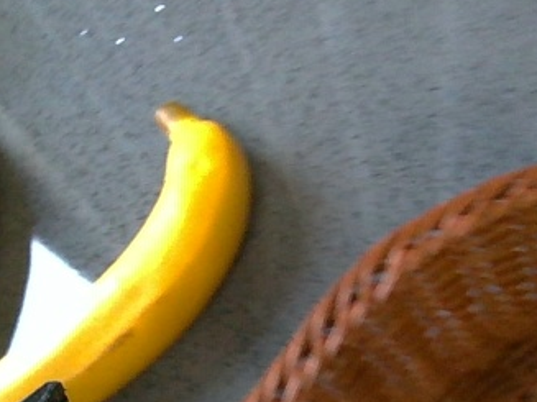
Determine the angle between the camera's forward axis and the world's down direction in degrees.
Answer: 34
